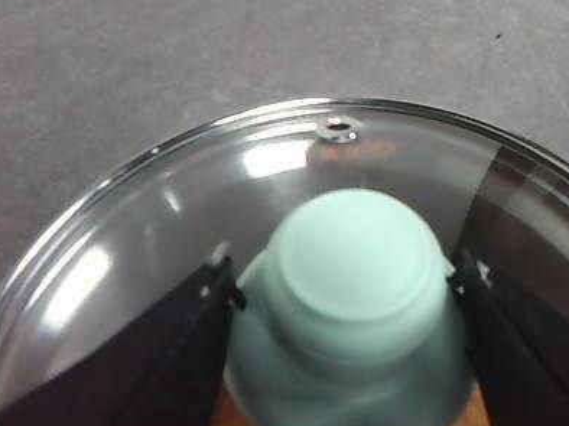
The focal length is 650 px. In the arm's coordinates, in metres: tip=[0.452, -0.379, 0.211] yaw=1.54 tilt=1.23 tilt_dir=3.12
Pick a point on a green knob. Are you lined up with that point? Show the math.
Green knob: pixel (353, 302)
Where the gripper would land if lowered straight down: (354, 273)
Error right in the image ≈ 0.000 m
Error up in the image ≈ -0.014 m
Image right, in the arm's axes = (cos(yaw), sin(yaw)) = (cos(1.54), sin(1.54)) = (0.031, 1.000)
Image up, in the arm's axes = (-sin(yaw), cos(yaw)) = (-1.000, 0.031)
Move = error right × image right + error up × image up = 0.000 × (0.031, 1.000) + (-0.014) × (-1.000, 0.031) = (0.014, 0.000) m
Target = tip + move = (0.452, -0.379) + (0.014, 0.000) = (0.466, -0.379) m
Length of the move = √(0.014² + 0.000²) = 0.014 m
Lined up (within 0.02 m)? 0.014 < 0.02, so yes
